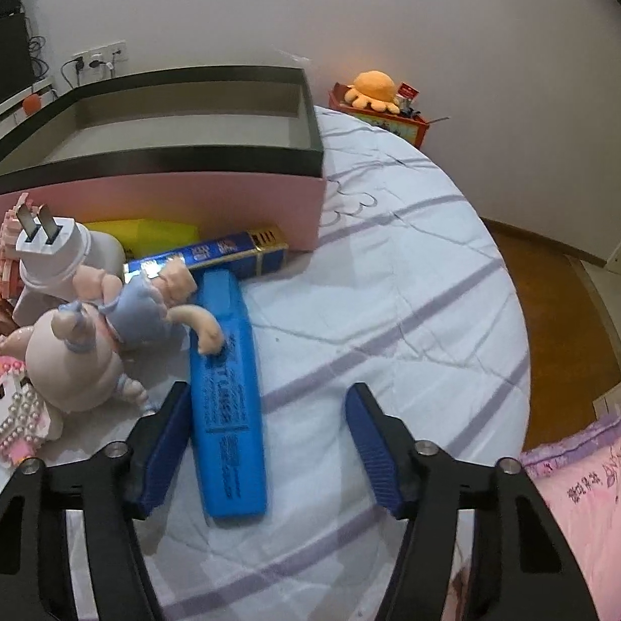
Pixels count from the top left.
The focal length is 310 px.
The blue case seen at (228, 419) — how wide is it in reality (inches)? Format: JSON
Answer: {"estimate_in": 1.0}
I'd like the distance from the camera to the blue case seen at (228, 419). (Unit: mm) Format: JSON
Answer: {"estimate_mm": 102}
